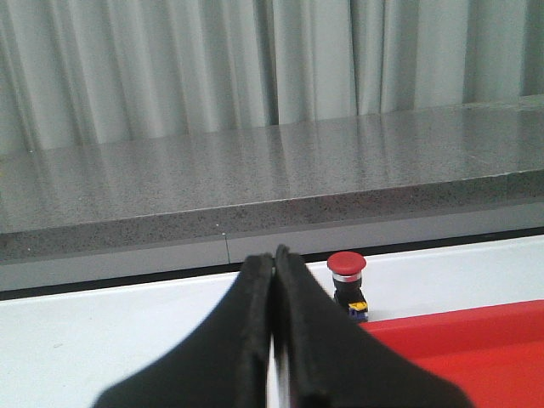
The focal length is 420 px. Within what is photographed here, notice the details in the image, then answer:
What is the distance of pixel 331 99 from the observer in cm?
112.5

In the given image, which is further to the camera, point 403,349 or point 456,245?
point 456,245

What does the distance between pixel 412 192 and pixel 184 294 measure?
32.6 cm

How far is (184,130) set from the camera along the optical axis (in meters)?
1.157

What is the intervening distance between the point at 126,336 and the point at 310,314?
1.455 ft

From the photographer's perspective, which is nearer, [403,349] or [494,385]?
[494,385]

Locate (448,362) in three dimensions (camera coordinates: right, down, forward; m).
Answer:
(0.157, 0.158, 0.376)

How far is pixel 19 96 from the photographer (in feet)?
3.613

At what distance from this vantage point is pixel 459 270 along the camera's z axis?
1.700 ft

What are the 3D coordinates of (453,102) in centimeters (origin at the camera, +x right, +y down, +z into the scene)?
(50.1, -22.9, 116.4)

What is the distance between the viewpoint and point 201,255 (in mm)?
577

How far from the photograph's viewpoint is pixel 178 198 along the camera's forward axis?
0.609m

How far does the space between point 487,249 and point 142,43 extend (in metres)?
0.900

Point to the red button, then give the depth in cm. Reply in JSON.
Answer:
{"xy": [346, 285], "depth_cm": 41.4}

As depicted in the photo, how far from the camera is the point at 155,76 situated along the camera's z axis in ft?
3.541

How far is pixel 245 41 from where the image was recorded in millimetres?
1059

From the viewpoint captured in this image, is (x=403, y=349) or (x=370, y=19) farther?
(x=370, y=19)

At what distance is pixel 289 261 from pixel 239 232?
0.456 metres
